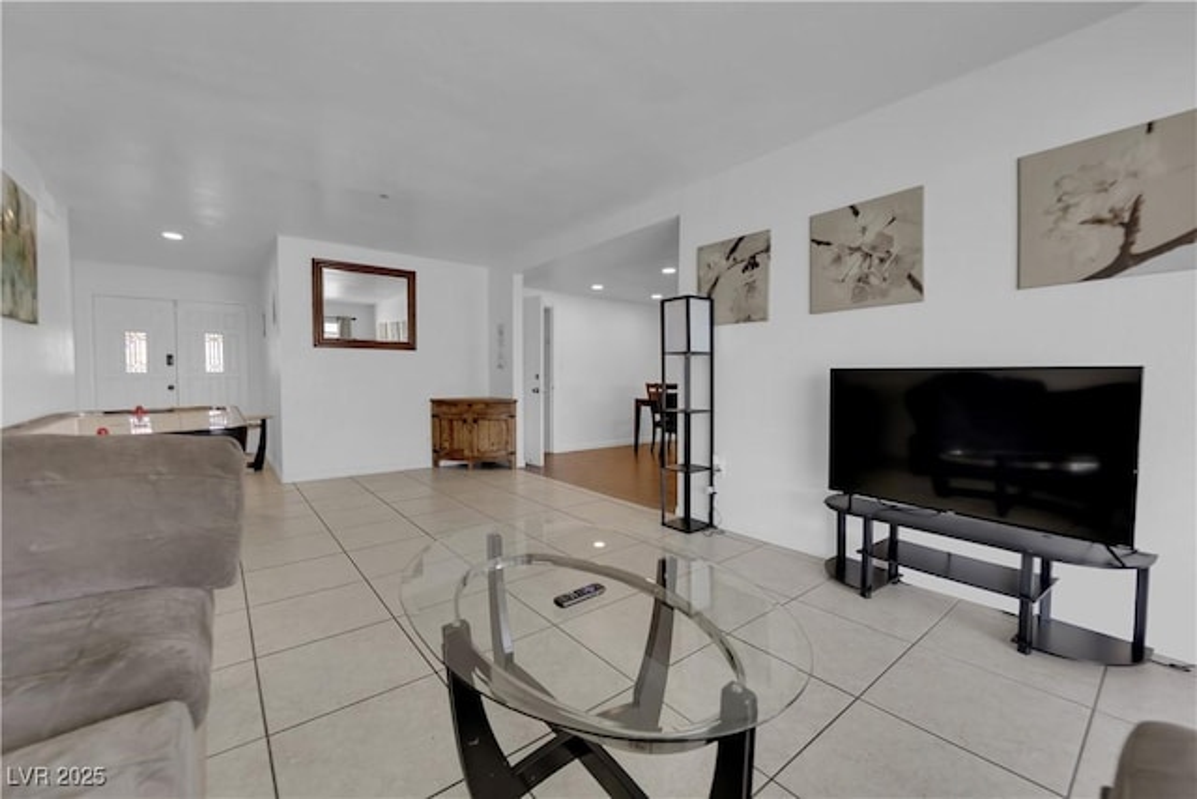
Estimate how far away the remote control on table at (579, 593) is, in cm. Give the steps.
Opposite edges: (554, 604), (604, 586)
True size ≈ 19.2 cm
Apparent size = √((604 − 554)² + (604 − 586)²) = 53 px
Focal length ≈ 500 px
Distance = focal length × true size / apparent size = 500 × 19.2 / 53 = 181.1 cm
